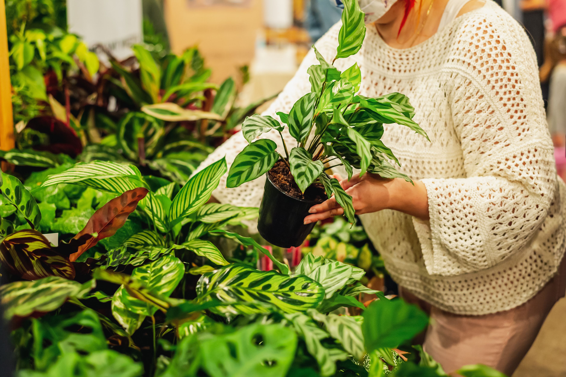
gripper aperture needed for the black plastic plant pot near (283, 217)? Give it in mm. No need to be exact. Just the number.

113

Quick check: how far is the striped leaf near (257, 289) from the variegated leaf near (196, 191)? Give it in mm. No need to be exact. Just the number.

221

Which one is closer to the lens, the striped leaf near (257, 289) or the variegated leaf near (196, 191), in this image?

striped leaf

